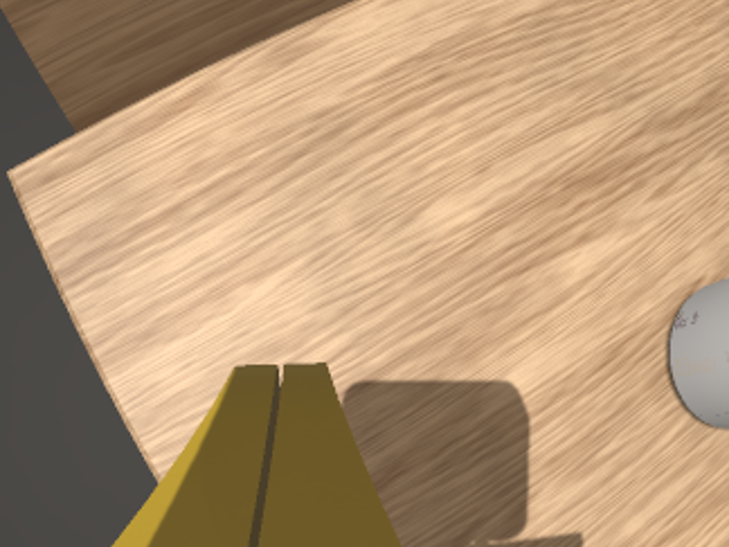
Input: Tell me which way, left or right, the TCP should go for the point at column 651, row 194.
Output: Right.
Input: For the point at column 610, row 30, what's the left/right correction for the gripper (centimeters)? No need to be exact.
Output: 12cm to the right.
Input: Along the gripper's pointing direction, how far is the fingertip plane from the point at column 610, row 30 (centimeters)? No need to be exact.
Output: 19cm.
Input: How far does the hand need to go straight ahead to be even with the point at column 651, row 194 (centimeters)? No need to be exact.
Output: 14cm.
